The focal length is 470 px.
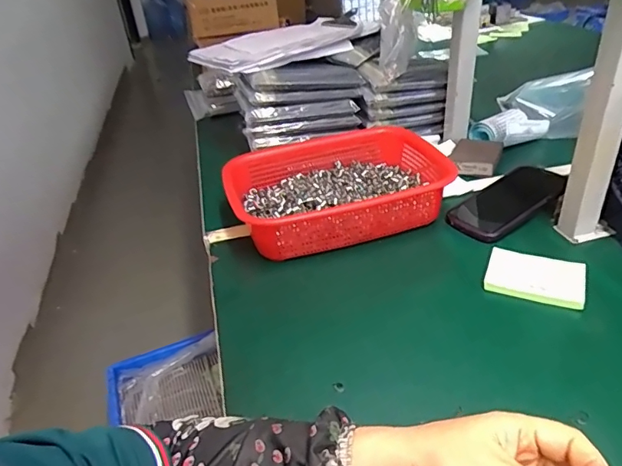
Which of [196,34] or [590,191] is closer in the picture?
[590,191]

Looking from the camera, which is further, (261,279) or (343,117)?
(343,117)

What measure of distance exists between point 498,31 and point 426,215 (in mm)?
1371

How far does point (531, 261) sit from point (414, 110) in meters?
0.380

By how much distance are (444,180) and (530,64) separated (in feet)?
4.489

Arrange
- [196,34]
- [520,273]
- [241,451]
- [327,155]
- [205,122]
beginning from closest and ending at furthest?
[241,451] < [520,273] < [327,155] < [205,122] < [196,34]

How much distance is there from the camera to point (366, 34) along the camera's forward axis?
0.852 meters

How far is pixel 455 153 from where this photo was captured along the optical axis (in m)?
0.763

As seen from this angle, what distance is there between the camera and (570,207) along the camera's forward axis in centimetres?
57.4

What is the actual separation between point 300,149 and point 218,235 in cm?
18.6

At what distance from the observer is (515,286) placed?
502 mm

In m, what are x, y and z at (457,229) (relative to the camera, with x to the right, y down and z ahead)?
(0.191, -0.005, 0.612)

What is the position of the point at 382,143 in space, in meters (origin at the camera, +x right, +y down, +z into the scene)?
(0.110, -0.138, 0.722)

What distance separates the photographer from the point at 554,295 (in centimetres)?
48.4

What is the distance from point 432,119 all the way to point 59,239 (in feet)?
6.414

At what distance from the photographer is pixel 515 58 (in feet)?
5.490

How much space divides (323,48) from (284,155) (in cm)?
23.2

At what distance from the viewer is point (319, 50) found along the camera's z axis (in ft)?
2.640

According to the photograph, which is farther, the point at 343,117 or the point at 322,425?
the point at 343,117

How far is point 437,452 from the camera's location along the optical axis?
274 millimetres

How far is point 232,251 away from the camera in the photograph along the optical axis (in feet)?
2.025

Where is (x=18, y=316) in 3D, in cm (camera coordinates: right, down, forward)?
(-110.0, 31.3, 176.1)

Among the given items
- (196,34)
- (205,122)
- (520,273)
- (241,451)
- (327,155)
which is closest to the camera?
(241,451)
